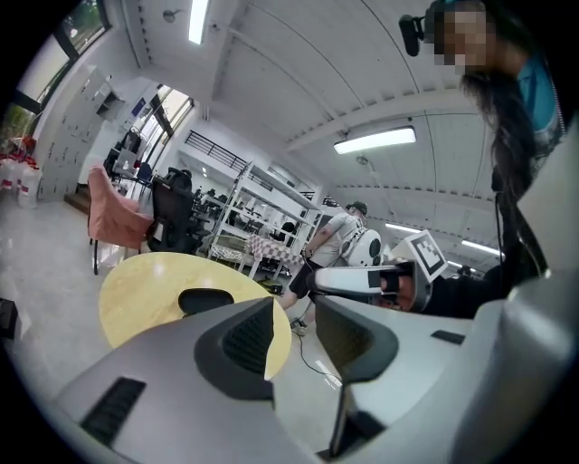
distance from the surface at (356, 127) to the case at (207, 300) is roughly 8 ft
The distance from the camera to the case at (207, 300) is 1 ft.
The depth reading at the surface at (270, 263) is 9 ft.
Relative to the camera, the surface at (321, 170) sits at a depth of 11 ft.
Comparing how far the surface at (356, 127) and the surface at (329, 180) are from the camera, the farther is the surface at (329, 180).
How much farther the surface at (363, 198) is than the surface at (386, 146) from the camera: 7 ft.
